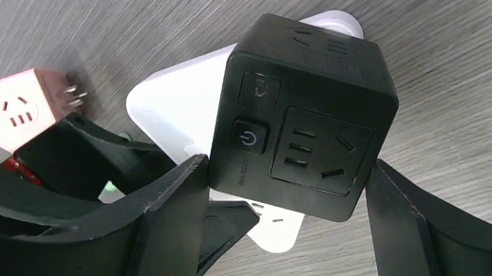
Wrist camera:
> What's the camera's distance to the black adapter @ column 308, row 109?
Roughly 122 mm from the viewpoint.
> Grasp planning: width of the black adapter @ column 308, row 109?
Something like 56 mm.
